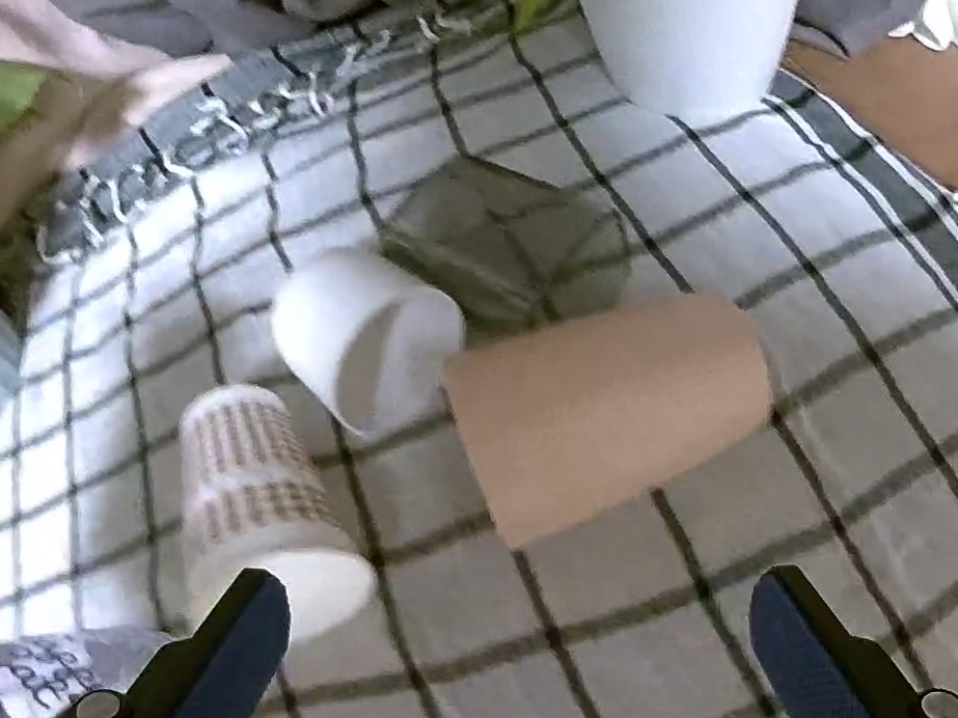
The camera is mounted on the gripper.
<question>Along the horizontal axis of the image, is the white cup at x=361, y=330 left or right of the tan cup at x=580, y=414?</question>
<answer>Left</answer>
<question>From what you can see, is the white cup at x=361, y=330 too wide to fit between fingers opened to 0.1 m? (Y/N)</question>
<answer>N</answer>
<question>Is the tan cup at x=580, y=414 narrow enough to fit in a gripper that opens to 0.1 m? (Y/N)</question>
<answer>Y</answer>
